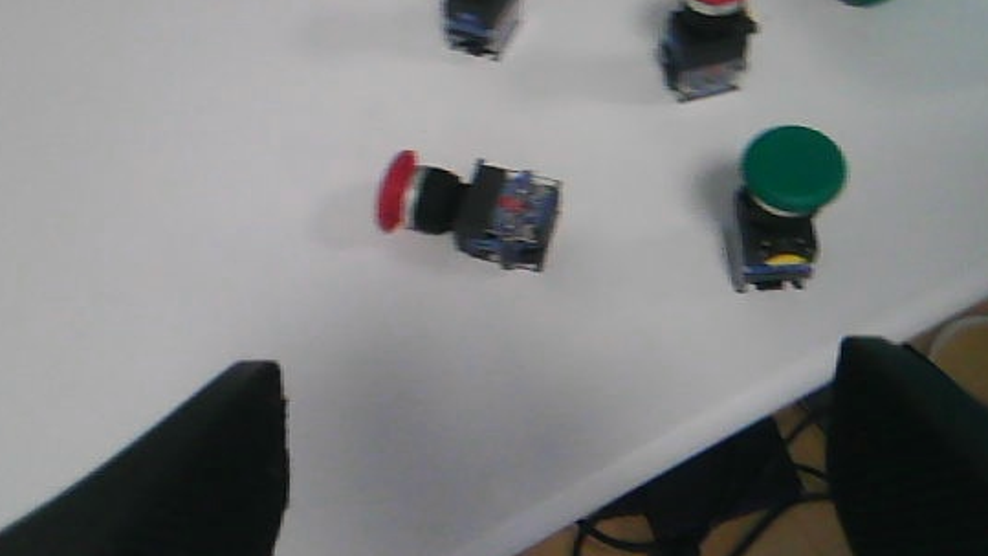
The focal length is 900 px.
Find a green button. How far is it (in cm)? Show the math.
Pixel: (790, 167)
Opposite edges: (741, 170), (845, 170)
Size in the image = 845 - 741 = 104 px
Real size ~ 3.7 cm
Distance = focal length * real size / size in the image = 900 * 3.7 / 104 = 32.0 cm
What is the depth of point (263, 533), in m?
0.099
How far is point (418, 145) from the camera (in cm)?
44.1
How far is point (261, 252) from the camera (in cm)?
41.0
